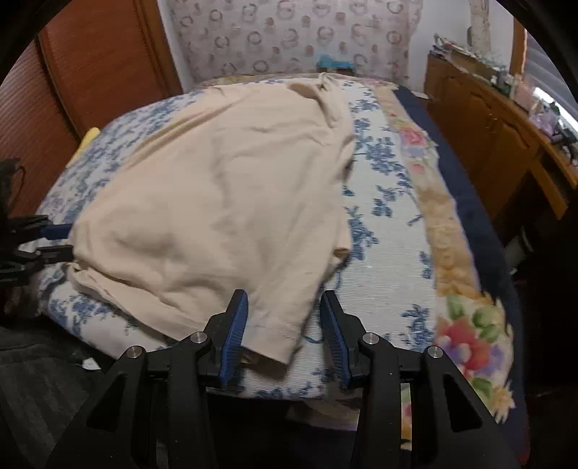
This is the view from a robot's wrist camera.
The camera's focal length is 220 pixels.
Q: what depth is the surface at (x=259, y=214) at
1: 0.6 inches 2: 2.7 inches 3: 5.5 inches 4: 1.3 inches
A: 3
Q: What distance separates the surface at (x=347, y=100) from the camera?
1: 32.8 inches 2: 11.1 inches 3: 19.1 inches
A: 2
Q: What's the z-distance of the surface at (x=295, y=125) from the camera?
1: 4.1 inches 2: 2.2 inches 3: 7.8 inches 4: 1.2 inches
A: 3
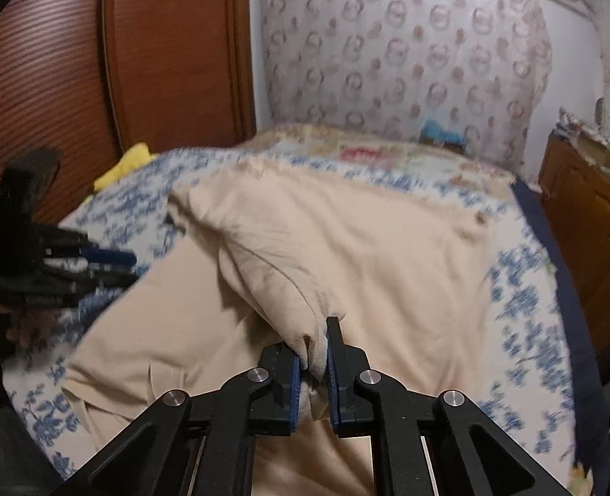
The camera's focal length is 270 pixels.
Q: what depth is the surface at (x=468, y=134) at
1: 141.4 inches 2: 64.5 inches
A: 2
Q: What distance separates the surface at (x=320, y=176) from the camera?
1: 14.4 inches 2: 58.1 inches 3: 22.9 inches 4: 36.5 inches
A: 1
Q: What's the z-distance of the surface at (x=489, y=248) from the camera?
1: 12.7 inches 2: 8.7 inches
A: 2
